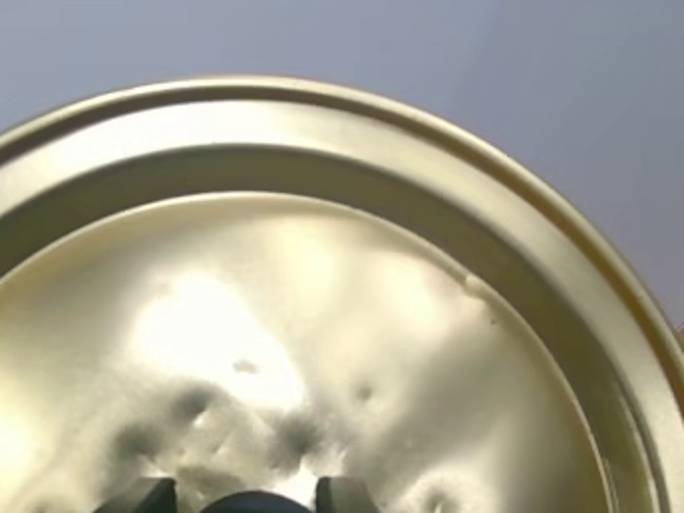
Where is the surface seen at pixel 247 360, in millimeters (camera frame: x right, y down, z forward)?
(-18, 20, 145)

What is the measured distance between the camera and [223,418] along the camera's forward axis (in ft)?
0.467

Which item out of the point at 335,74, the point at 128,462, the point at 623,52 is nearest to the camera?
the point at 128,462

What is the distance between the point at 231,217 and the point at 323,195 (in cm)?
1.8

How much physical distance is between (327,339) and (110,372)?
0.135 ft

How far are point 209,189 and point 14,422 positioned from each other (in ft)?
0.188

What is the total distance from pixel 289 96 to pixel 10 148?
0.053 metres

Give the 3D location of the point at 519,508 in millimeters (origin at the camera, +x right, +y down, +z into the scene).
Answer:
(33, 47, 140)

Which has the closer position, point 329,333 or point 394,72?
point 329,333

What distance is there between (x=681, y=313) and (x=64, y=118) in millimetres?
614

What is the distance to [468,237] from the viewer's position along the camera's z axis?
0.149 m

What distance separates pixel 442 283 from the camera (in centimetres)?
15.0

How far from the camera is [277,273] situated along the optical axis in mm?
149

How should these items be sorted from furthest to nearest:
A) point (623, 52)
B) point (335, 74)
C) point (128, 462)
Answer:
point (623, 52), point (335, 74), point (128, 462)

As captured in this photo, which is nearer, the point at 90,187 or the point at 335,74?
the point at 90,187

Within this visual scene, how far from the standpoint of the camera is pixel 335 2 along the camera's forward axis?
41.1 centimetres

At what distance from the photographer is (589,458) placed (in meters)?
0.143

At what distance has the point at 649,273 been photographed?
0.614 m

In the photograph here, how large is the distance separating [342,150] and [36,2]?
0.246m

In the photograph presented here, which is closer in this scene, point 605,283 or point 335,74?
point 605,283

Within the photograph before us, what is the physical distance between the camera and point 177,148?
14.8 cm

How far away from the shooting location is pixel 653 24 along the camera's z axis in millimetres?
532

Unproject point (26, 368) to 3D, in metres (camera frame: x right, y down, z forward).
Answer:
(-0.059, 0.021, 0.143)
